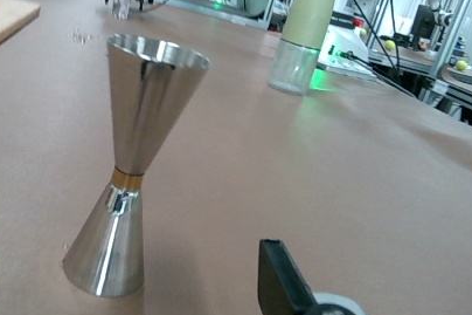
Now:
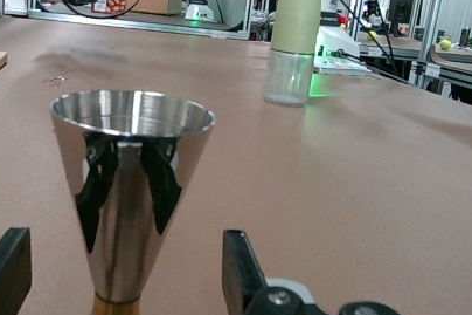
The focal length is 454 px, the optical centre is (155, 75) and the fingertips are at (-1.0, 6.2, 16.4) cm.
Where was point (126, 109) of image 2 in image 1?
[154, 50]
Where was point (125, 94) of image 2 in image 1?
[154, 42]
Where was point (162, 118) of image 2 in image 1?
[177, 59]
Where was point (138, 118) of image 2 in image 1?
[161, 55]
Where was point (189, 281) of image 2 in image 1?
[178, 199]
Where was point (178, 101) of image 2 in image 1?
[188, 51]
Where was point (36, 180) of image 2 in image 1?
[63, 112]
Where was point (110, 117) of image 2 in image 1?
[142, 52]
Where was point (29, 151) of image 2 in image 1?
[59, 90]
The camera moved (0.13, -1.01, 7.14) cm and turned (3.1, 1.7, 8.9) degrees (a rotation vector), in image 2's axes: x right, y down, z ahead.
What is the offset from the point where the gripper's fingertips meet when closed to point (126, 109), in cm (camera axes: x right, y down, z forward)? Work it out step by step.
Same point in image 1: (154, 50)
Lens distortion: small
With the camera's turn undone = (154, 50) rotated by (-3.1, -1.7, -8.9) degrees = (139, 76)
Parallax in y = 76 - 109 = -33 px
Pixels from centre = 76 - 75 = 1 px
Depth = (focal length * move down - pixels from centre * move ahead) / parallax = (454 * (-1.01) - 1 * 7.14) / (-33) = (-458.54 - 7.14) / (-33) = -465.68 / (-33) = 14.1 cm
Right of the camera = (x - centre x) * depth / focal length = (126 - 155) * 14.1 / 454 = -0.9 cm
Down from the camera = (y - centre y) * depth / focal length = (109 - 75) * 14.1 / 454 = 1.1 cm
Offset = (right, down, depth) - fingertips = (-0.9, 1.1, 14.1) - (-1.0, 6.2, 16.4) = (0.1, -5.1, -2.3) cm
Would closing now pinch that exact spot? no
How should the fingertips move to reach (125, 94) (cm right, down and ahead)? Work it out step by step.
Same point in image 1: (154, 42)
Lens distortion: small
With the camera's turn undone = (154, 42) rotated by (-3.1, -1.7, -8.9) degrees = (137, 68)
Parallax in y = 68 - 94 = -26 px
Pixels from centre = 68 - 75 = -7 px
Depth = (focal length * move down - pixels from centre * move ahead) / parallax = (454 * (-1.01) - (-7) * 7.14) / (-26) = (-458.54 - (-49.98)) / (-26) = -408.56 / (-26) = 15.7 cm
Right of the camera = (x - centre x) * depth / focal length = (125 - 155) * 15.7 / 454 = -1.0 cm
Down from the camera = (y - centre y) * depth / focal length = (94 - 75) * 15.7 / 454 = 0.7 cm
Offset = (right, down, depth) - fingertips = (-1.0, 0.7, 15.7) - (-1.0, 6.2, 16.4) = (0.0, -5.5, -0.7) cm
Would closing now pinch that exact spot? no
